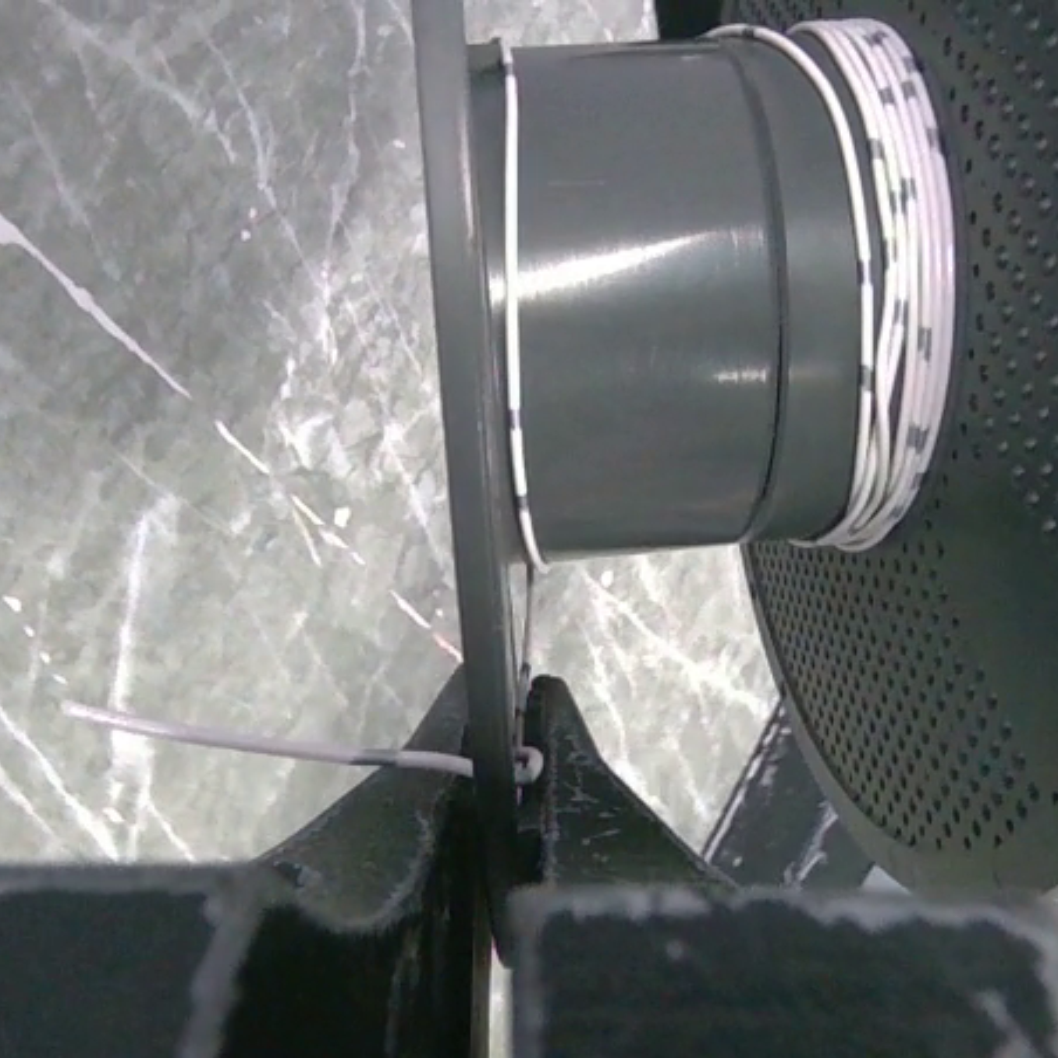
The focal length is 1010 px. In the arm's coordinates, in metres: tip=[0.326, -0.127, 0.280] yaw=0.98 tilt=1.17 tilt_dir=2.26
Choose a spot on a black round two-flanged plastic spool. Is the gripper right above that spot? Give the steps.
Black round two-flanged plastic spool: at (1010, 654)
Going straight down, the gripper lands at: (133, 727)
Gap right in the picture ≈ 0.042 m
Gap up in the picture ≈ 0.004 m
Picture right, in the arm's axes = (cos(yaw), sin(yaw)) = (cos(0.98), sin(0.98)) = (0.557, 0.830)
Picture up, in the arm's axes = (-sin(yaw), cos(yaw)) = (-0.830, 0.557)
Move = gap right × picture right + gap up × picture up = 0.042 × (0.557, 0.830) + 0.004 × (-0.830, 0.557) = (0.020, 0.037) m
Target = tip + move = (0.326, -0.127) + (0.020, 0.037) = (0.346, -0.090) m
Distance to move = √(0.020² + 0.037²) = 0.042 m
Lined up (within 0.02 m)? 0.042 ≥ 0.02, so no
